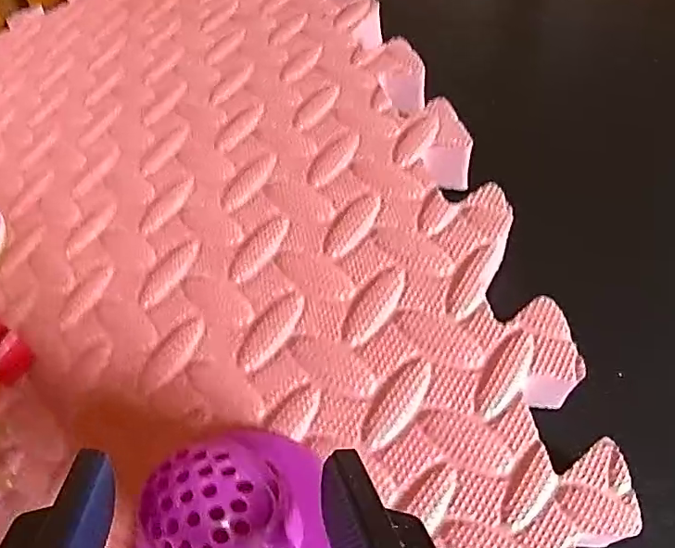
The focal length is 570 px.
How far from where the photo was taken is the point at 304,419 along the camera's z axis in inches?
6.08

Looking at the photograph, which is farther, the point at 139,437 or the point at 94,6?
the point at 94,6

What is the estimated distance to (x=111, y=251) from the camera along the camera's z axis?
0.20m

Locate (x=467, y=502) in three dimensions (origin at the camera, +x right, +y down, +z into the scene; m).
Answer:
(0.036, 0.058, 0.138)

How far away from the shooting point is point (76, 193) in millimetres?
215

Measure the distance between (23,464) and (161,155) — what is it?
0.13m

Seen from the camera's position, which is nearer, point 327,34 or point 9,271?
point 9,271

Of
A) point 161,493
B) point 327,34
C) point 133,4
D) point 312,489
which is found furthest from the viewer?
point 133,4

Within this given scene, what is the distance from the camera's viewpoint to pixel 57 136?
238 millimetres

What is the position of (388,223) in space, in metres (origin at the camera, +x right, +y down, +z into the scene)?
(0.017, -0.017, 0.189)

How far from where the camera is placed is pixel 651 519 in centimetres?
12.9

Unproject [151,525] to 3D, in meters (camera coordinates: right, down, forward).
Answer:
(-0.036, 0.051, 0.102)

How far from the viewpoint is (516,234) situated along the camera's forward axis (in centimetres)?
18.4

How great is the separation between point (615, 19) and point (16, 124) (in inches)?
12.82

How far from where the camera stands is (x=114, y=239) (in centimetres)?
19.8

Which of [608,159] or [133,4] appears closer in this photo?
[608,159]

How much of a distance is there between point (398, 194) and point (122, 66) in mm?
163

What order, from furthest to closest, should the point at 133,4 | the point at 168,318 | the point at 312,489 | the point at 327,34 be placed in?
1. the point at 133,4
2. the point at 327,34
3. the point at 168,318
4. the point at 312,489

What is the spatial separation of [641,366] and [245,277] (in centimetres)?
12.9

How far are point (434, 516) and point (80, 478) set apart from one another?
88 millimetres

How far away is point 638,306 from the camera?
0.17 meters

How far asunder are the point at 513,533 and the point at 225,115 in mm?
187

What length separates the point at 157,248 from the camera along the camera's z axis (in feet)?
0.63
